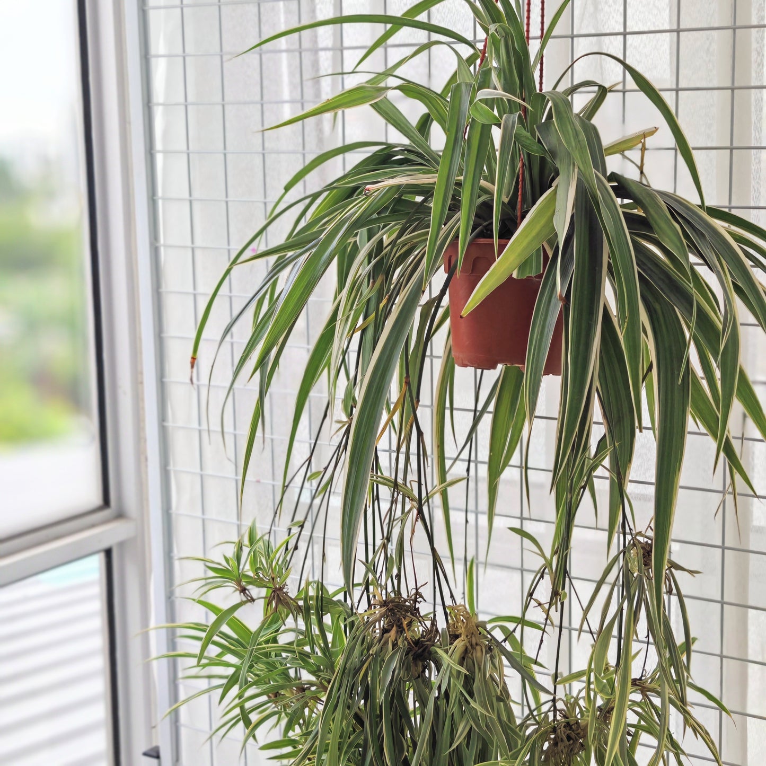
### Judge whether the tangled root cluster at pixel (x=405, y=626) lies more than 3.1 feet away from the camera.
yes

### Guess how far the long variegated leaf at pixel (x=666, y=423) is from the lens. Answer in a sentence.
The depth is 4.1 feet.

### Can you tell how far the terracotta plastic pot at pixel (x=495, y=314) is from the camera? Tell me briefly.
Depth: 4.6 feet.

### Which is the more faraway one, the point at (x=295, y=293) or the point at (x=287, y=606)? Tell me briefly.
The point at (x=287, y=606), by depth.

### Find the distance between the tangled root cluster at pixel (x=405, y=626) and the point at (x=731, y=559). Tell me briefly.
About 1.9 feet apart.

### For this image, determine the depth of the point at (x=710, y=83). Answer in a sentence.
It's about 5.8 feet away.

